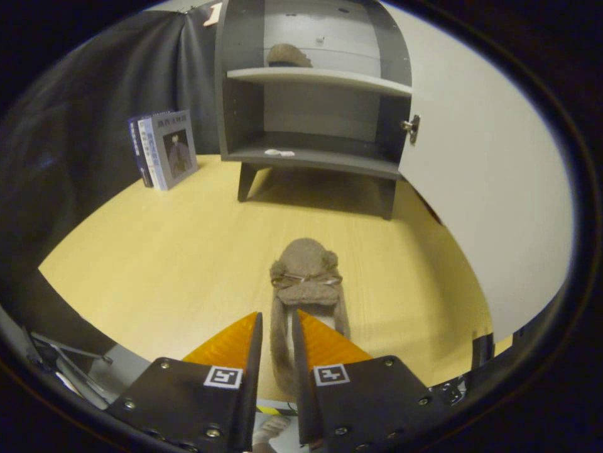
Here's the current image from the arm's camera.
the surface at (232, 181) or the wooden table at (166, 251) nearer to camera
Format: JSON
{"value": "wooden table at (166, 251)"}
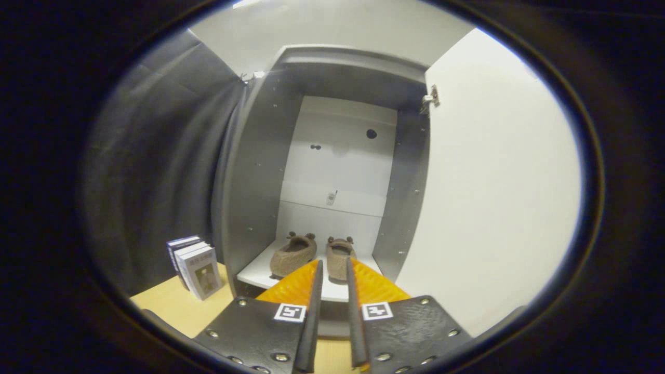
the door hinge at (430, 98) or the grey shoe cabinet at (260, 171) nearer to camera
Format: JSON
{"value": "door hinge"}
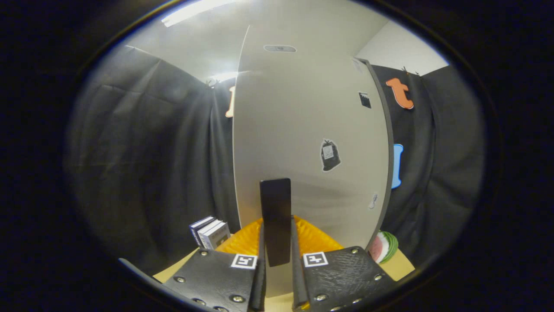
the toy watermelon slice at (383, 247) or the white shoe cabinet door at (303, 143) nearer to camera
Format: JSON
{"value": "white shoe cabinet door"}
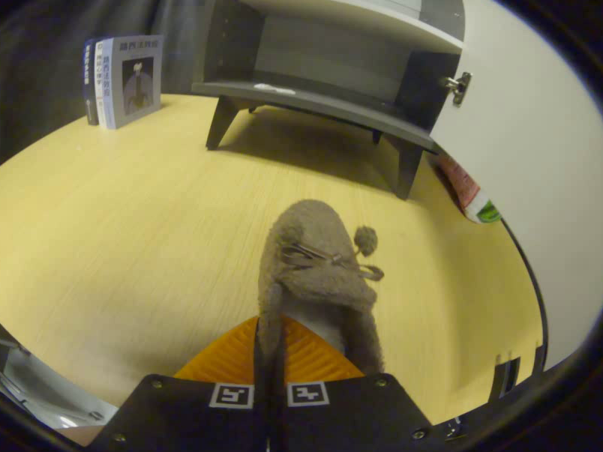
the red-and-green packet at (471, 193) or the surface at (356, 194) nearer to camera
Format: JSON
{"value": "surface at (356, 194)"}
